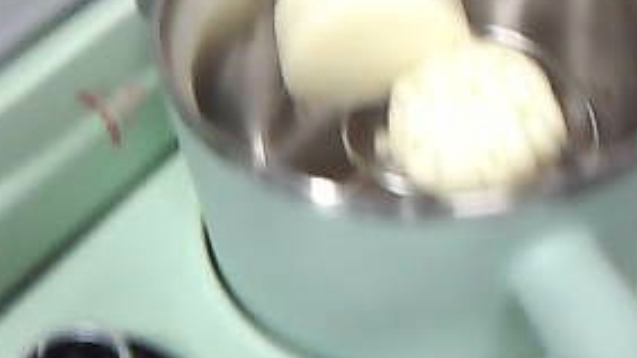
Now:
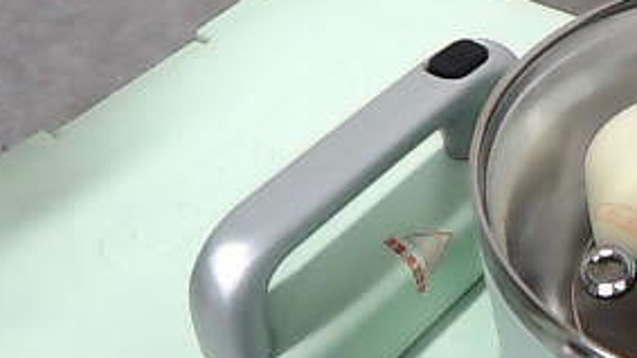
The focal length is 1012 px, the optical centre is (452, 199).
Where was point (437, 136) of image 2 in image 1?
out of view
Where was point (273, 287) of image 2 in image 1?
out of view
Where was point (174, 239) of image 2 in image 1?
out of view
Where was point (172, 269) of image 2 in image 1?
out of view
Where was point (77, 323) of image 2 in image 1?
out of view
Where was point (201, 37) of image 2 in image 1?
out of view
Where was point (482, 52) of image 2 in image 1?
out of view
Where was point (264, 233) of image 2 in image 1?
out of view
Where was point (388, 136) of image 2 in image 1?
out of view
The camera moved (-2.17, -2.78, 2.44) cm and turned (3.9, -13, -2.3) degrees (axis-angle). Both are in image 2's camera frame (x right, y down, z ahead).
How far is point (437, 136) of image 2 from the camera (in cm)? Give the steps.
Same point in image 1: out of view, so can't triangulate
Estimated depth ~ 34.5 cm
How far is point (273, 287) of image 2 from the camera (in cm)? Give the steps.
Same point in image 1: out of view, so can't triangulate
Estimated depth ~ 31.3 cm
